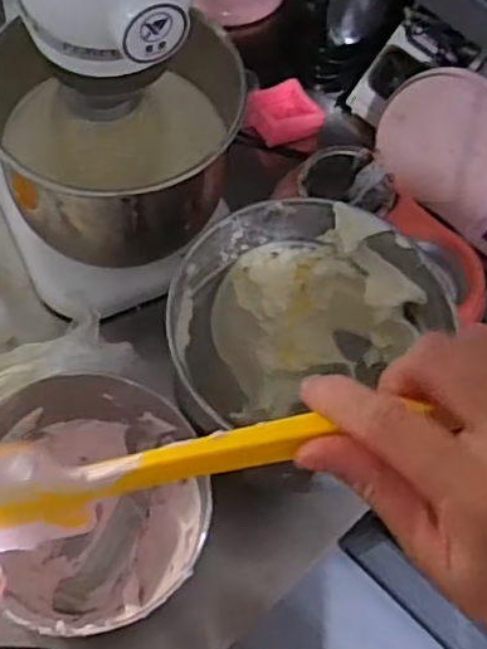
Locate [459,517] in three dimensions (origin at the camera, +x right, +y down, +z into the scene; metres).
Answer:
(0.067, 0.060, 0.243)

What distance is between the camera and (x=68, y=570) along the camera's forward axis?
2.181 ft

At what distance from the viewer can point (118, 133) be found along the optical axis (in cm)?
70.7

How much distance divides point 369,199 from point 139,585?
439mm

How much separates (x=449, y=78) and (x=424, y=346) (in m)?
0.578

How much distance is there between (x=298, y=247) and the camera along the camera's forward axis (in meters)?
0.689

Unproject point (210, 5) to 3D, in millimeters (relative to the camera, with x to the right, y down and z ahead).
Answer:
(-46, -431, 996)

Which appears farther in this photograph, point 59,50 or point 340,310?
point 340,310

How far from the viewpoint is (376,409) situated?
267mm

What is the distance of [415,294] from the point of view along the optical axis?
0.633 metres

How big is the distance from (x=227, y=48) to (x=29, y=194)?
0.219 meters

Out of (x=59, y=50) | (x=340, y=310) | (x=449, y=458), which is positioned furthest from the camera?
(x=340, y=310)

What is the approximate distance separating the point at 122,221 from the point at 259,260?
0.132 metres

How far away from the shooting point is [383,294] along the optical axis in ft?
2.162

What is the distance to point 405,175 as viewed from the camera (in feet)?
2.844

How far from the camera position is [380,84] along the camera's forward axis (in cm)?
89.4

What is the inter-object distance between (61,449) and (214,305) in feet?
0.656

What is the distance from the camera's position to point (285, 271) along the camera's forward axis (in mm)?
694

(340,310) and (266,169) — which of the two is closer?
(340,310)

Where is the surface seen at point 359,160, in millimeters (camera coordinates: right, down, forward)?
(120, -175, 801)

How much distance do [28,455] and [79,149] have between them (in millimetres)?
490

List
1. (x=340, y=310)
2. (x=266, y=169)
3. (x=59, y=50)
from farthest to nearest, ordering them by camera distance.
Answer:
(x=266, y=169) → (x=340, y=310) → (x=59, y=50)
